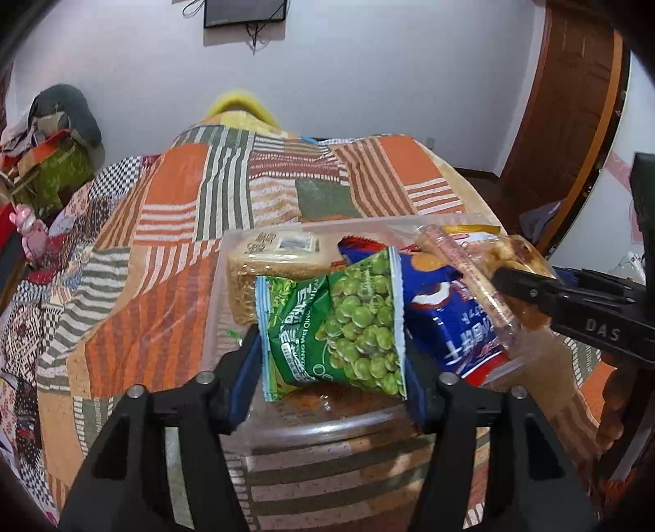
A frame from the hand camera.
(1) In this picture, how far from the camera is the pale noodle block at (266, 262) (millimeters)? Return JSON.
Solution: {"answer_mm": 119}
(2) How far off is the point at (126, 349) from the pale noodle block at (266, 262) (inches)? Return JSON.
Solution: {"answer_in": 7.7}
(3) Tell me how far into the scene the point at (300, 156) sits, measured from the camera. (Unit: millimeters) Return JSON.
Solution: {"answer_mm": 562}
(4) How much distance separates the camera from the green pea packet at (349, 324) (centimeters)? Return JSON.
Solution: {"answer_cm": 9.2}
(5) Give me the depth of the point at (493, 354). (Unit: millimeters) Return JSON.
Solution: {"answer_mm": 101}
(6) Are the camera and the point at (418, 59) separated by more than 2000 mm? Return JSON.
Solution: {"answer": false}
